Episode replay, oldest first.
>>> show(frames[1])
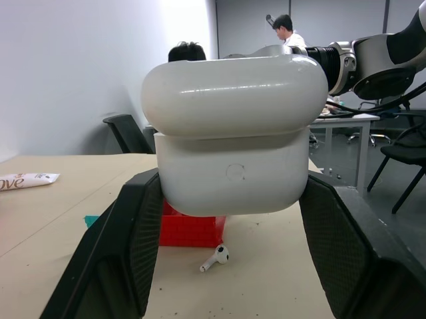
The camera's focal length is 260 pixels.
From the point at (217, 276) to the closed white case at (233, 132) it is 198 millimetres.
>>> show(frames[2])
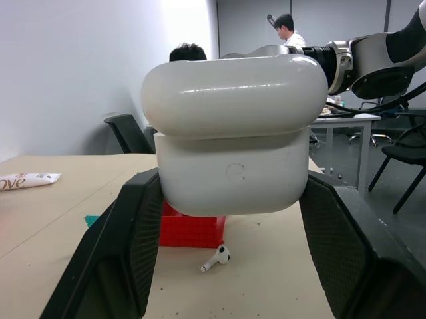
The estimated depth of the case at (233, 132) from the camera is 74 millimetres.
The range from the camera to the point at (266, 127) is 72 millimetres.
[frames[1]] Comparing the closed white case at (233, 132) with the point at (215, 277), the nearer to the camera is the closed white case at (233, 132).
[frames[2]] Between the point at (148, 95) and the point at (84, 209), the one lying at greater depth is the point at (84, 209).
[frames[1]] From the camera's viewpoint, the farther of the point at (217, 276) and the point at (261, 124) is the point at (217, 276).
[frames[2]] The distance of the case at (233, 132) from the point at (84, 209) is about 391 millimetres.
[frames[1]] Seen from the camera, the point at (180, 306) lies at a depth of 205 millimetres.
